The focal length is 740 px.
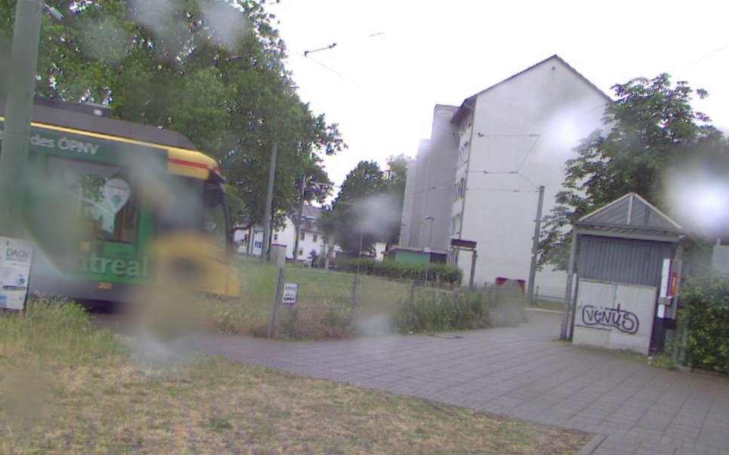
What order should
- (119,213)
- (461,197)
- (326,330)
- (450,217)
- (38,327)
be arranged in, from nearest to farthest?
(38,327)
(326,330)
(119,213)
(461,197)
(450,217)

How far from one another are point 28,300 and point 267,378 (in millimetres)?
3335

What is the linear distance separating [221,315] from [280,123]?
32.3m

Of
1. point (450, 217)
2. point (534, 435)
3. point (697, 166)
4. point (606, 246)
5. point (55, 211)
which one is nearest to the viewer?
point (534, 435)

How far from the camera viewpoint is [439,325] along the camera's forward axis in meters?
17.2

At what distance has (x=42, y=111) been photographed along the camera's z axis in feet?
40.0

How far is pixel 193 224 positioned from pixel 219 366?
5340 millimetres

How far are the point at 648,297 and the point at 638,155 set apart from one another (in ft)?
90.1

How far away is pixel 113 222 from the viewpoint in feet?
48.6

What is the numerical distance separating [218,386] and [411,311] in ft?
30.5

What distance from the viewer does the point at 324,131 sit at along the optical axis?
48166 mm

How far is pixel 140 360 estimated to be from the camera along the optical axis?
822 cm

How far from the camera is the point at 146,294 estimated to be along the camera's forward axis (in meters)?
12.7

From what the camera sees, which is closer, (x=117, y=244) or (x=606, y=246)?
(x=117, y=244)

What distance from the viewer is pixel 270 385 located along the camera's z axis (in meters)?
7.76

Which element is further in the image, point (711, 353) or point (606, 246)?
point (606, 246)

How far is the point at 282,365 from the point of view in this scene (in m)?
9.34

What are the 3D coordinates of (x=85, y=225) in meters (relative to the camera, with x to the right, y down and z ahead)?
(-4.70, -0.03, 12.25)

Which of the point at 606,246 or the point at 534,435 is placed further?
the point at 606,246

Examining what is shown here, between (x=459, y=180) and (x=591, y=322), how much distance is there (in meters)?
44.2

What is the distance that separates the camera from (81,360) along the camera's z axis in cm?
772

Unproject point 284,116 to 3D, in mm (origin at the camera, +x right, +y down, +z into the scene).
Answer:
(-4710, -6209, 43697)

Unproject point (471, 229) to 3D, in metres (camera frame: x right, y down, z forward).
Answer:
(7.82, 0.19, 55.36)
